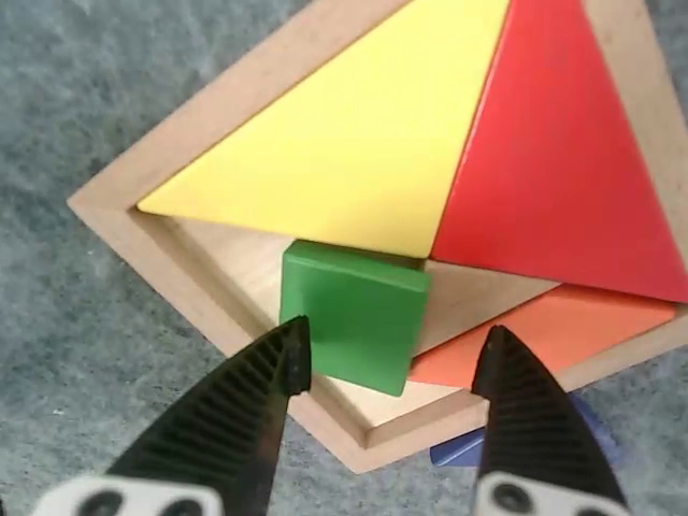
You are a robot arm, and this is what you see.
Question: Which vertical edge of the frame is not the closest one to the red triangle at (559, 160), left or right? Answer in JSON.
Answer: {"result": "left"}

Question: After rotating the picture a whole turn, is the yellow triangle at (344, 160) on the right or left of the red triangle at (559, 160)? Answer in JSON.
Answer: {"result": "left"}

